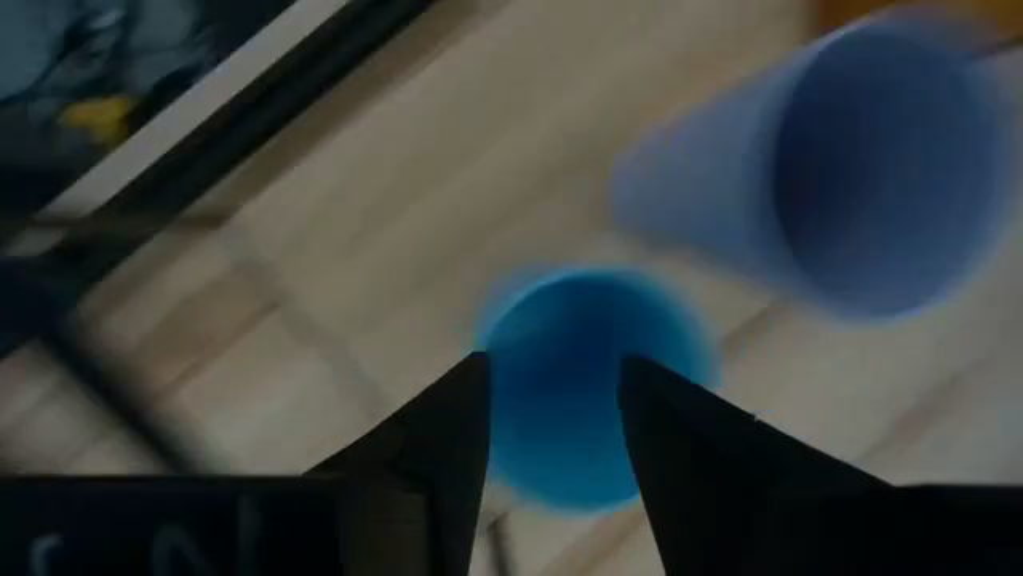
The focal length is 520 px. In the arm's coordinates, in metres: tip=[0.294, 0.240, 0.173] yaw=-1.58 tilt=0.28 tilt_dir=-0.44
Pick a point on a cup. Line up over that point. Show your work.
Cup: at (828, 178)
Going straight down, the gripper lands at: (502, 304)
Offset right in the picture ≈ 0.107 m
Offset up in the picture ≈ 0.051 m
Picture right, in the arm's axes = (cos(yaw), sin(yaw)) = (cos(-1.58), sin(-1.58)) = (-0.009, -1.000)
Picture up, in the arm's axes = (-sin(yaw), cos(yaw)) = (1.000, -0.009)
Move = offset right * picture right + offset up * picture up = 0.107 * (-0.009, -1.000) + 0.051 * (1.000, -0.009) = (0.050, -0.107) m
Goal = tip + move = (0.294, 0.240) + (0.050, -0.107) = (0.344, 0.133) m
Distance to move = sqrt(0.050^2 + (-0.107)^2) = 0.118 m
Lined up to begin with (within 0.02 m)? 0.118 >= 0.02, so no
